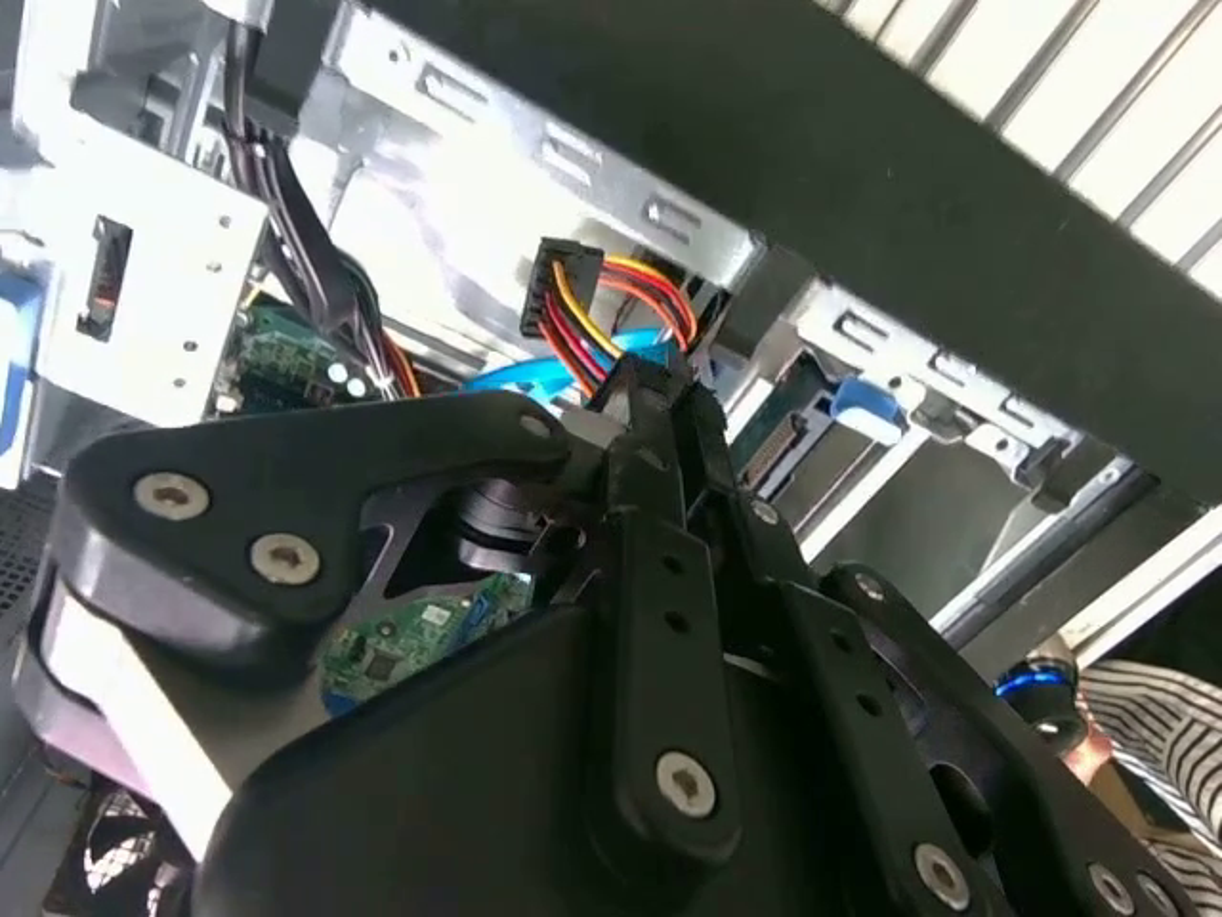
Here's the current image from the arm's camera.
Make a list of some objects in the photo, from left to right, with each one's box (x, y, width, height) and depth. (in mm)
- black cable bundle: [223, 23, 195, 376], 193 mm
- green circuit board: [229, 298, 145, 117], 325 mm
- green circuit board: [323, 575, 208, 138], 430 mm

